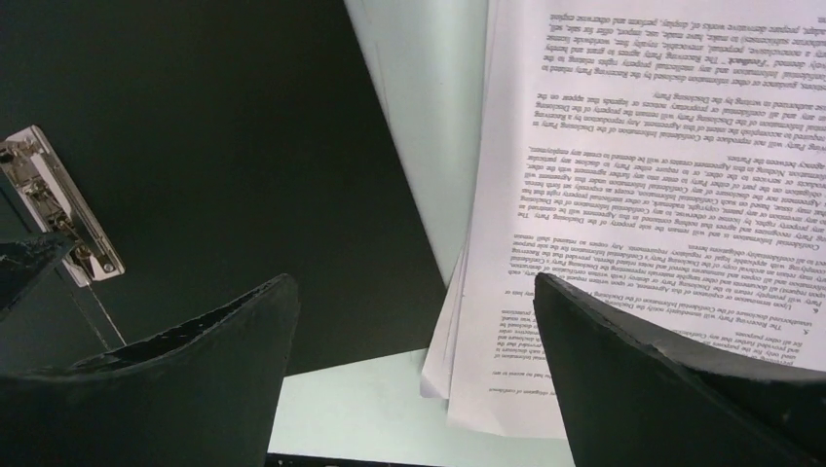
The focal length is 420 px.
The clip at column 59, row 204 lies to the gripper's left.
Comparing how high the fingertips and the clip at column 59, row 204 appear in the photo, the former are lower.
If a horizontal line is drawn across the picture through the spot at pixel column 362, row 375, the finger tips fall above it.
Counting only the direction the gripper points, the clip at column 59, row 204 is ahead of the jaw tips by 3.9 inches.
